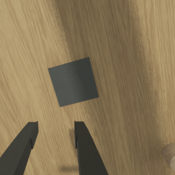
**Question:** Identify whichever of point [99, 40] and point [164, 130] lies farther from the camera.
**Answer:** point [164, 130]

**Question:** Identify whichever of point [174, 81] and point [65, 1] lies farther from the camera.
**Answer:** point [174, 81]

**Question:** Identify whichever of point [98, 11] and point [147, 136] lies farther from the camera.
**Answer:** point [147, 136]

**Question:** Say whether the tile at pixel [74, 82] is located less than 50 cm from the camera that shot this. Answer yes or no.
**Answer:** yes

